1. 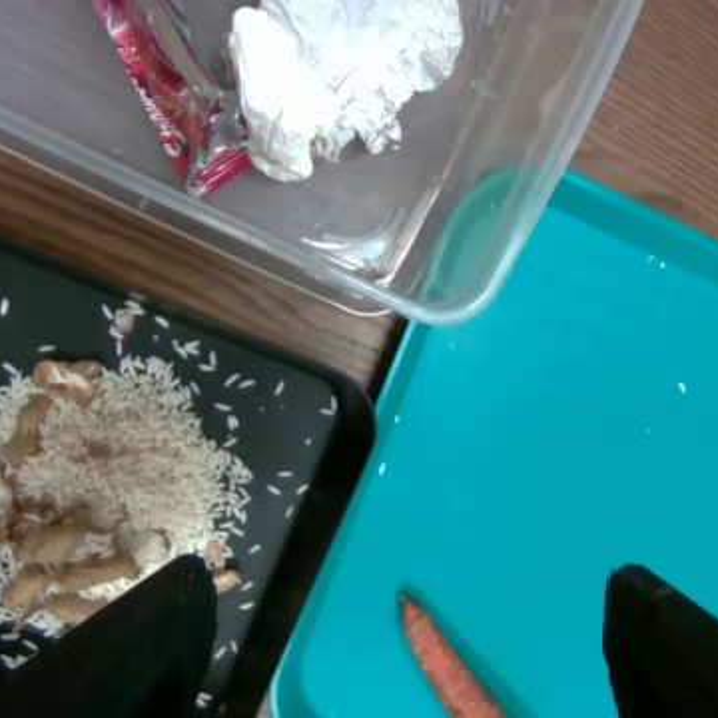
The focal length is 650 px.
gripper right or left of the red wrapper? Right
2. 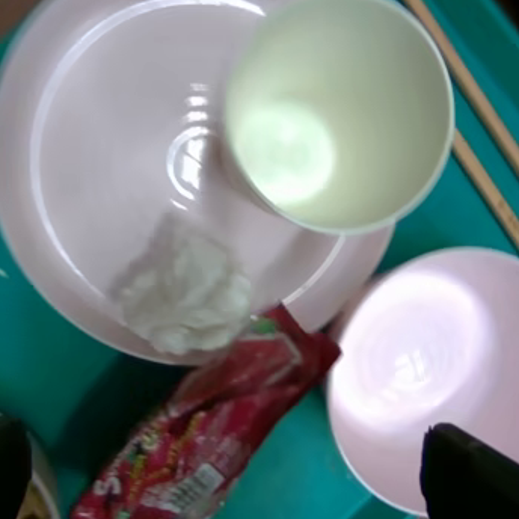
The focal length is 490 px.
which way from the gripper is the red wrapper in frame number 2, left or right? Left
